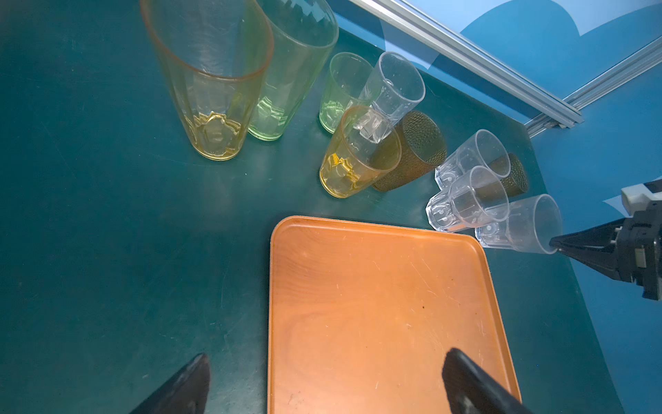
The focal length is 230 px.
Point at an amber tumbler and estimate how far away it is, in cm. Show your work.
Position in the image: (208, 78)
Edges: (167, 85), (273, 47)
Span in the image = sqrt((273 - 167)**2 + (85 - 47)**2) = 113 px
Physical span ~ 8.4 cm
Depth = focal length * physical span / span in the image = 230 * 8.4 / 113 = 17.1 cm
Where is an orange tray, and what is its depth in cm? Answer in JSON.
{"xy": [382, 295], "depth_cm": 31.3}
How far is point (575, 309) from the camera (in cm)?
50.7
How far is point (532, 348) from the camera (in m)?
0.411
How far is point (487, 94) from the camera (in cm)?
59.0
